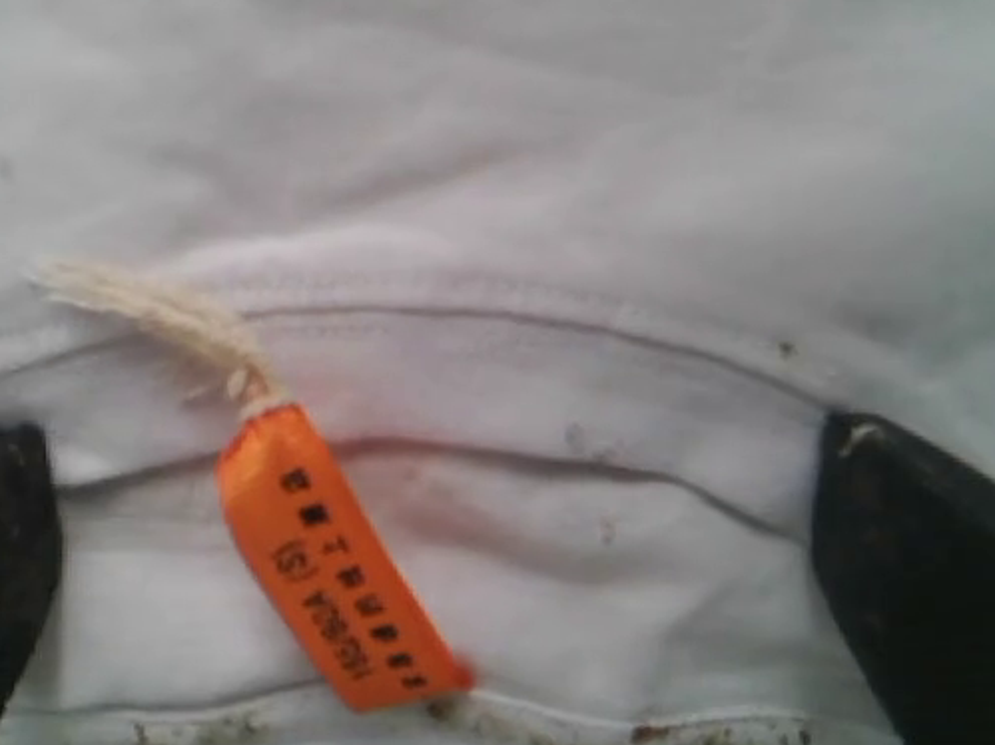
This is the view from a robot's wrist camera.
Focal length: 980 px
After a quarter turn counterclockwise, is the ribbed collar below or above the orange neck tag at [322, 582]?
Above.
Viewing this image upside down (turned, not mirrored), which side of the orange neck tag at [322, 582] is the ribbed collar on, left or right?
Left.
